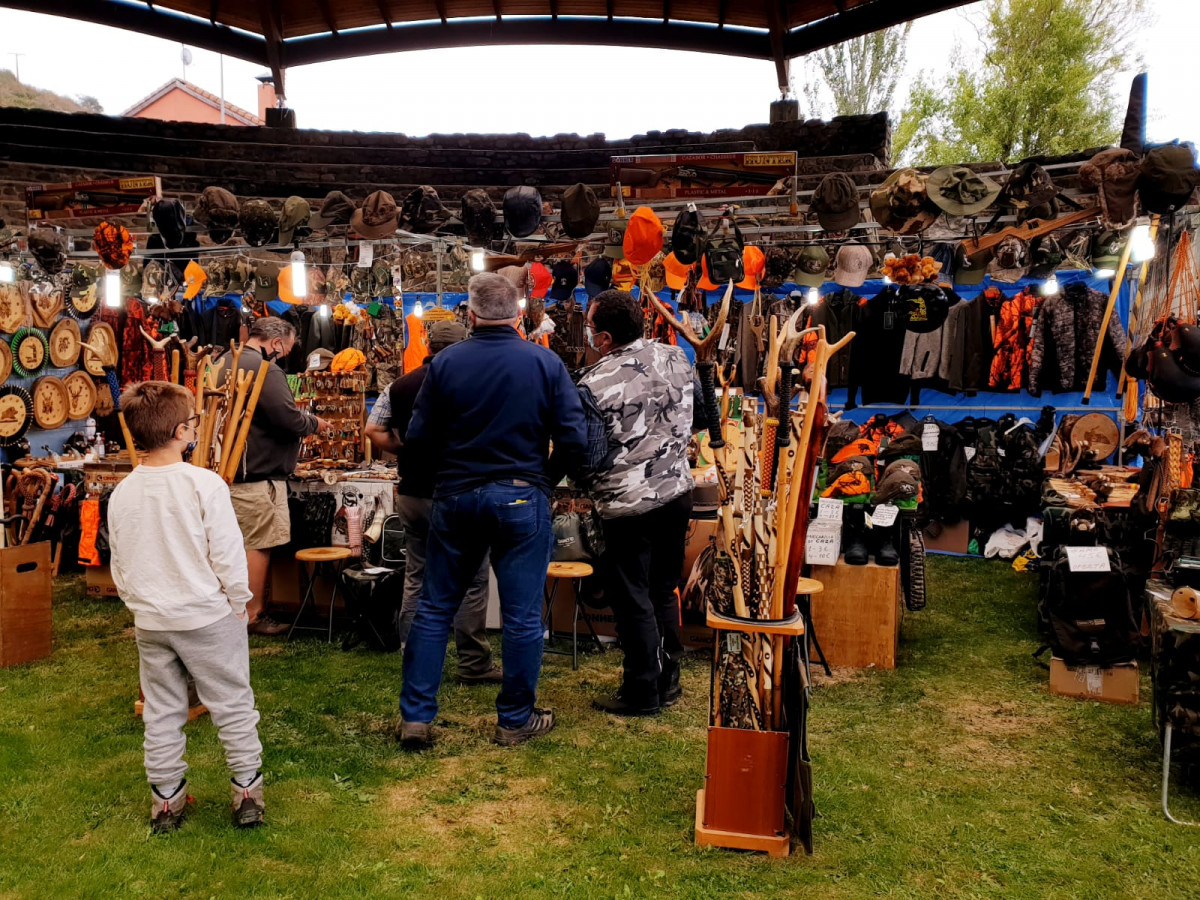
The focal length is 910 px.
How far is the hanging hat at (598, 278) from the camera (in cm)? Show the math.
Endpoints: (597, 257), (596, 296)
Actual size ≈ 30.5 cm
Size in the image = √((597 - 596)² + (296 - 257)²) = 39 px
Distance from the camera = focal length × actual size / size in the image = 910 × 30.5 / 39 = 711.7 cm
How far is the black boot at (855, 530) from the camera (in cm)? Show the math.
Endpoints: (854, 503), (856, 565)
Actual size ≈ 30.6 cm
Size in the image = √((856 - 854)² + (565 - 503)²) = 62 px
Distance from the camera = focal length × actual size / size in the image = 910 × 30.6 / 62 = 449.1 cm
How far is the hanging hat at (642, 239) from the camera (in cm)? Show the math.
Endpoints: (642, 206), (642, 265)
Actual size ≈ 37.7 cm
Size in the image = 265 - 206 = 59 px
Distance from the camera = focal length × actual size / size in the image = 910 × 37.7 / 59 = 581.5 cm
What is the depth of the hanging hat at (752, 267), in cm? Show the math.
Endpoints: (755, 245), (748, 289)
Actual size ≈ 32.4 cm
Size in the image = √((755 - 748)² + (289 - 245)²) = 45 px
Distance from the camera = focal length × actual size / size in the image = 910 × 32.4 / 45 = 655.2 cm
